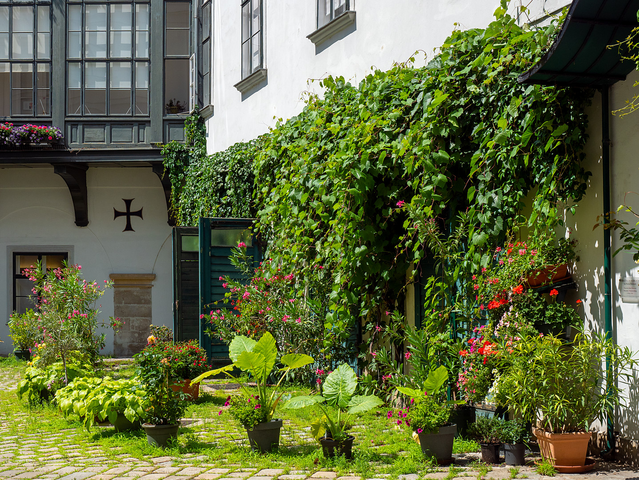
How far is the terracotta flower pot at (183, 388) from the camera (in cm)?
689.5
